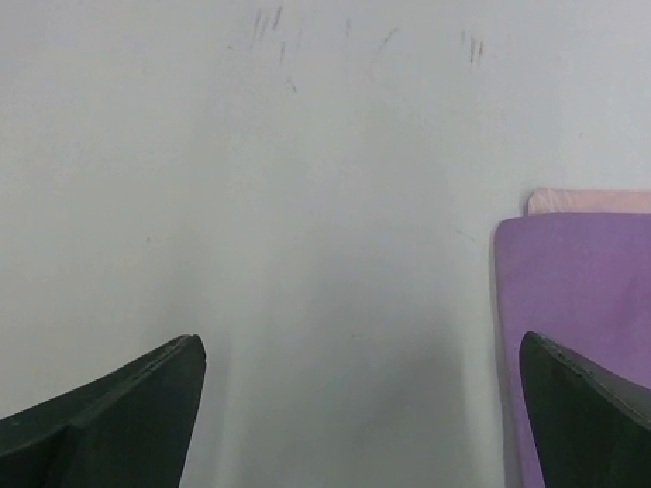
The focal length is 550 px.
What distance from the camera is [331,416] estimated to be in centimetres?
17.6

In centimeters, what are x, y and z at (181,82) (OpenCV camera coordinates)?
(-6.2, -6.9, 24.3)

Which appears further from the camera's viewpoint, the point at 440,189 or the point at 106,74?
the point at 106,74

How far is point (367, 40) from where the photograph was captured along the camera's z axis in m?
0.25

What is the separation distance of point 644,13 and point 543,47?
0.05 meters

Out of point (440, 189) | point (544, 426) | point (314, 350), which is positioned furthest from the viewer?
point (440, 189)

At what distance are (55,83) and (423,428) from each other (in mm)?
210

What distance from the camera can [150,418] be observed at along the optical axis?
0.12 m

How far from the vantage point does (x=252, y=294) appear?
0.20 m

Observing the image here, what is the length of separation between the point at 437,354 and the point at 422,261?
3.5cm

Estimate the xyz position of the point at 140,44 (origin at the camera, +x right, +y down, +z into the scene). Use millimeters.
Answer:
(-82, -89, 255)

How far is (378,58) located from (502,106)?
2.24 inches

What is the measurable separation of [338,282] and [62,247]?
0.346ft

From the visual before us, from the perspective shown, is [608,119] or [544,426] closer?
[544,426]

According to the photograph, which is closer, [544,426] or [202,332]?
[544,426]

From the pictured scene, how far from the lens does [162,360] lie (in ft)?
0.41

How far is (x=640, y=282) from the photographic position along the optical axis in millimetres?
186

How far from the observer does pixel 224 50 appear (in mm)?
249

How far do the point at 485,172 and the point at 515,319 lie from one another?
60 millimetres

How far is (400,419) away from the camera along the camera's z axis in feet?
0.57

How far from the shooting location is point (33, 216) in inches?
8.61

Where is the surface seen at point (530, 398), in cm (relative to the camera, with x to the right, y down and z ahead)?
(5.3, 3.9, 13.6)

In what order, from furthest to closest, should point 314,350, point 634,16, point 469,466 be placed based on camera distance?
point 634,16, point 314,350, point 469,466
